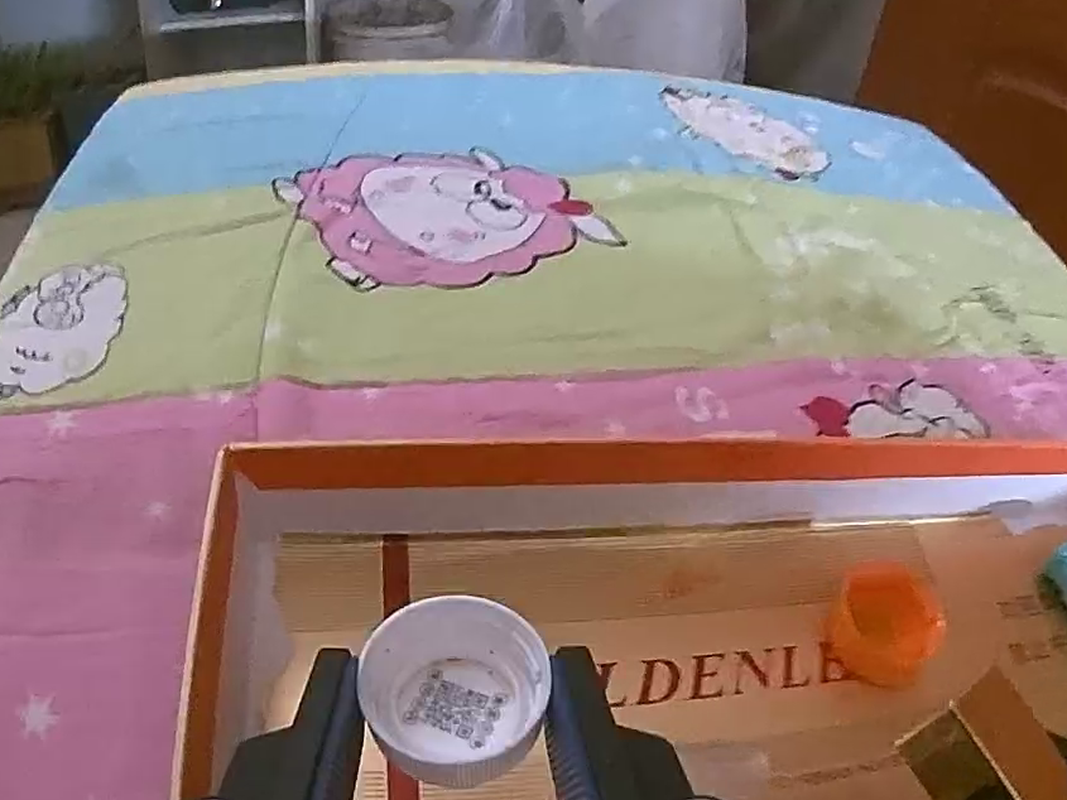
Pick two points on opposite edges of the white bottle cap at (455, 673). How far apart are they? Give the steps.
Real size: about 3.1 cm
Endpoints: (455, 596), (455, 788)
Size in pixels = 788 - 596 = 192 px
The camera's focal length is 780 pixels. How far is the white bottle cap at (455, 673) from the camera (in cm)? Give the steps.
Distance = focal length * real size / size in pixels = 780 * 3.1 / 192 = 12.6 cm
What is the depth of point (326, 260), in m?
0.27
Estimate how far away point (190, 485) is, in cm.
19.6
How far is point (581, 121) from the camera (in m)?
0.36
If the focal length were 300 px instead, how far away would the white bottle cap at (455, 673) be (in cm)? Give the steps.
Distance = focal length * real size / size in pixels = 300 * 3.1 / 192 = 4.8 cm
